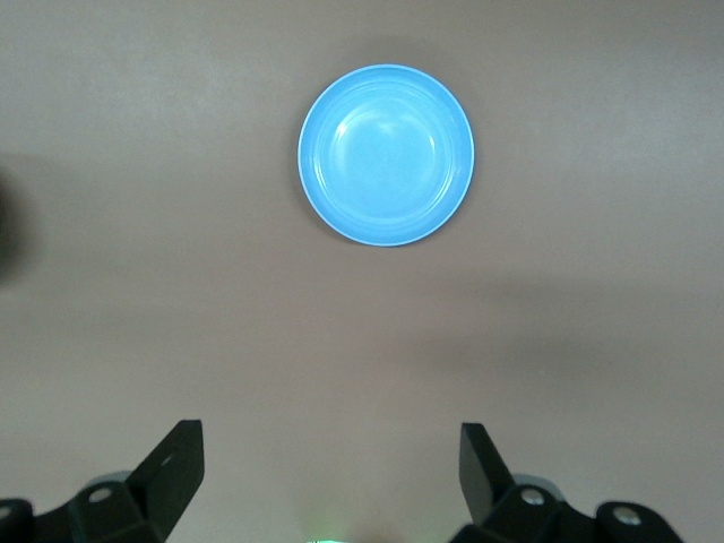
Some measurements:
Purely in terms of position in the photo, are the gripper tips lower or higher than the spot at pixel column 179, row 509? higher
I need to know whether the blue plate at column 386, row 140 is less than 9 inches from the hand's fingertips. nope
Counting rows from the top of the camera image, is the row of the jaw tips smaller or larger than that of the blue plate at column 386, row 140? larger
